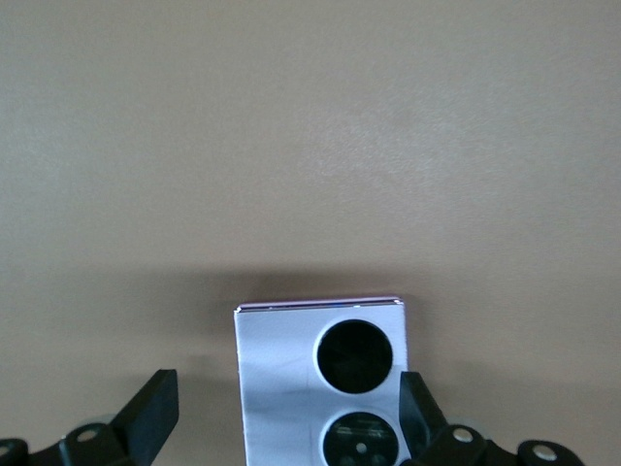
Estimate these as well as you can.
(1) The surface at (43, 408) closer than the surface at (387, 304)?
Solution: No.
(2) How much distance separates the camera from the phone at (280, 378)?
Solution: Approximately 16.1 centimetres.
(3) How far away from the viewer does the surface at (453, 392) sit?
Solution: Approximately 17.1 centimetres.
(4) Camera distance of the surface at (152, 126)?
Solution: Approximately 17.5 centimetres.
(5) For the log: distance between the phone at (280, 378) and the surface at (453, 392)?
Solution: Approximately 8.0 centimetres.
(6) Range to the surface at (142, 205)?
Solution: Approximately 17.8 centimetres.
